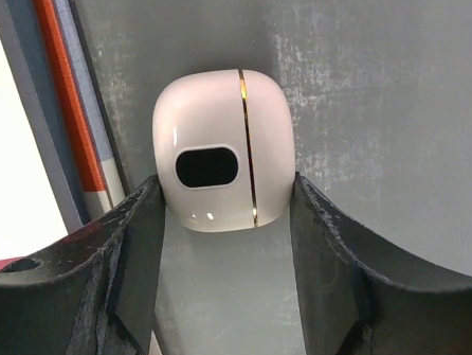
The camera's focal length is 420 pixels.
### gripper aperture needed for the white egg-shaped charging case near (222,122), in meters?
Approx. 0.043 m

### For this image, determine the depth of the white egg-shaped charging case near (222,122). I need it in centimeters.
Approx. 12.5 cm

